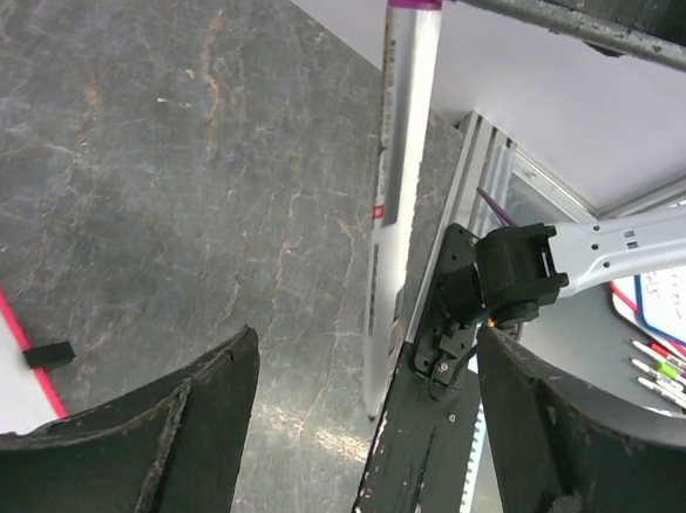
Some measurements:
- How far ahead along the tool axis is the black clip at pixel (47, 354) from the TCP, in millimeters? No need to be exact.
= 79
- The black clip at pixel (47, 354): left or right of the hand?
= left
